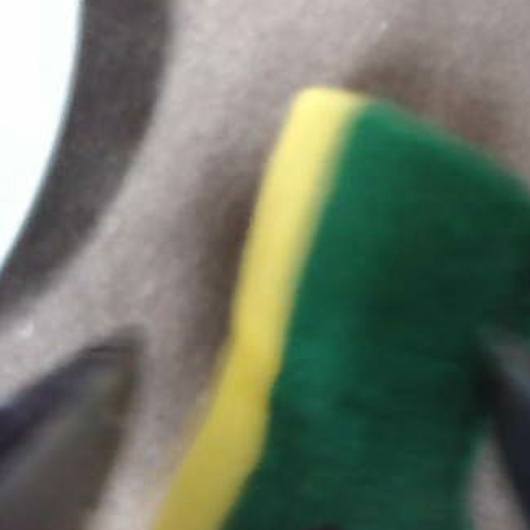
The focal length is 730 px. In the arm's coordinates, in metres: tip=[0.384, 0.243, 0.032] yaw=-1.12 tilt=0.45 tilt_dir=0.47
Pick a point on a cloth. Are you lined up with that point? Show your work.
Cloth: at (390, 382)
Going straight down, the gripper lands at: (312, 342)
Error right in the image ≈ 0.014 m
Error up in the image ≈ -0.007 m
Image right, in the arm's axes = (cos(yaw), sin(yaw)) = (cos(-1.12), sin(-1.12)) = (0.436, -0.900)
Image up, in the arm's axes = (-sin(yaw), cos(yaw)) = (0.900, 0.436)
Move = error right * image right + error up * image up = 0.014 * (0.436, -0.900) + (-0.007) * (0.900, 0.436) = (0.000, -0.016) m
Goal = tip + move = (0.384, 0.243) + (0.000, -0.016) = (0.384, 0.227) m
Length of the move = sqrt(0.000^2 + (-0.016)^2) = 0.016 m
Lined up (within 0.02 m)? 0.016 < 0.02, so yes
